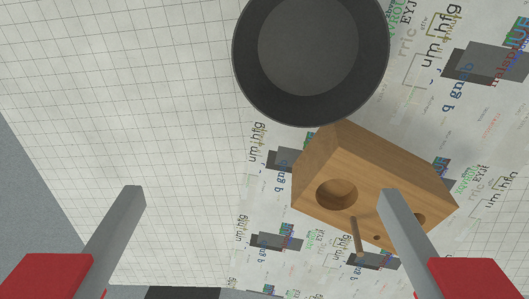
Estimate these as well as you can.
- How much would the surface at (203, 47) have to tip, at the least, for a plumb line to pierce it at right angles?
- 0 deg
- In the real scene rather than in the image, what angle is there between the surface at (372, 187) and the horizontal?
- 0 deg
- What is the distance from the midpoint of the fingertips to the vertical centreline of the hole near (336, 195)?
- 0.13m
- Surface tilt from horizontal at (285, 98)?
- 63 deg
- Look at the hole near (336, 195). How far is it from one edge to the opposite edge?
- 0.04m
